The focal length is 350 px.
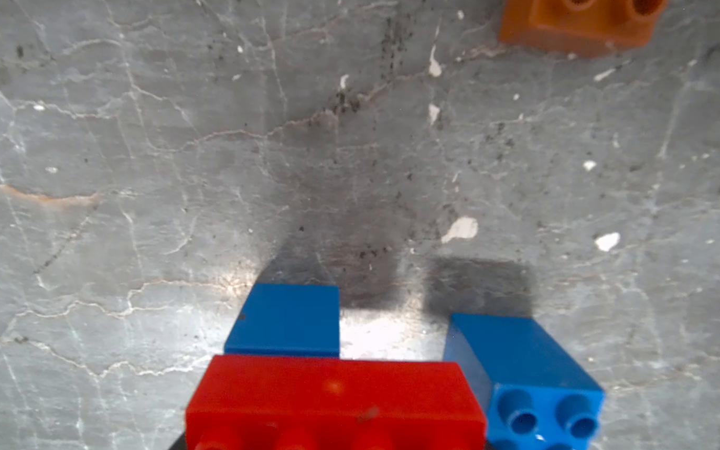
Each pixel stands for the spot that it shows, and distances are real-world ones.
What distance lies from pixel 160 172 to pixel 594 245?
0.153m

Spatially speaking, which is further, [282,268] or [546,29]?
[282,268]

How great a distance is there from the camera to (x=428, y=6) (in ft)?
0.357

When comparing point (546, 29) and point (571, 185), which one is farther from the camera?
point (571, 185)

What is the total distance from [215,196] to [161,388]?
8.0 centimetres

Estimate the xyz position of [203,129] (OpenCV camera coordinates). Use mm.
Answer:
(-51, -29, 113)

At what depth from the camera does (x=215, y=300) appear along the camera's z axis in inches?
5.05

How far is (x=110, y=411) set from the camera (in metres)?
0.138

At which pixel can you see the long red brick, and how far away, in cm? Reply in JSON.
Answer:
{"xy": [336, 414], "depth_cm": 7.4}

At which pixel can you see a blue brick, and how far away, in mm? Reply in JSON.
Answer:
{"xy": [286, 320], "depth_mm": 107}

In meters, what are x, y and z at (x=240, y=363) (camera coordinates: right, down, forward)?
(-0.030, 0.033, 0.086)

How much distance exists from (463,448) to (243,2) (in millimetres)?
124

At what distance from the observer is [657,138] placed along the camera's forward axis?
12.3 centimetres

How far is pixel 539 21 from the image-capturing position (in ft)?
0.311

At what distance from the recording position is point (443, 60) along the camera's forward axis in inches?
4.44

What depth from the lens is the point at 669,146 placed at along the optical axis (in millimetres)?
124

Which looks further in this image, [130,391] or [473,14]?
[130,391]

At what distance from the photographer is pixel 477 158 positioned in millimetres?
121

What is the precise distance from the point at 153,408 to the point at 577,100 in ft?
0.621
